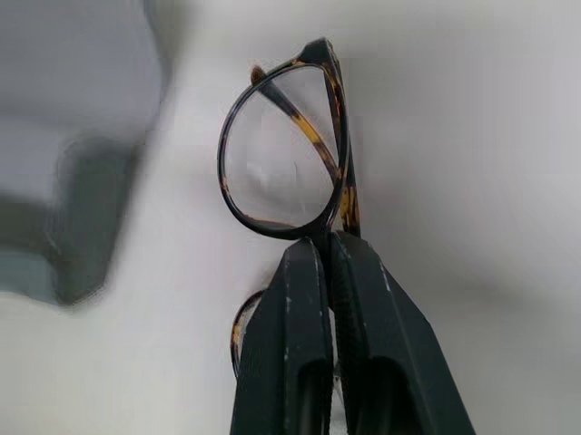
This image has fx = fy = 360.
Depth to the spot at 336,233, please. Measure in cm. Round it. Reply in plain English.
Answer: In camera coordinates, the spot at 336,233 has a depth of 9 centimetres.
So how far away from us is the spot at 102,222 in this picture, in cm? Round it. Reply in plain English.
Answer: The depth of the spot at 102,222 is 14 centimetres.
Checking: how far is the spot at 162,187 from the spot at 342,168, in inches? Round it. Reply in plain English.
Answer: A string stretched from the spot at 162,187 to the spot at 342,168 would measure 3 inches.
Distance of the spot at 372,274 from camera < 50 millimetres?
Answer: No
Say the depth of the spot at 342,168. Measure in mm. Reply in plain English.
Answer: The spot at 342,168 sits 105 millimetres from the camera.
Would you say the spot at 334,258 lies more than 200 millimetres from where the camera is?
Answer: No
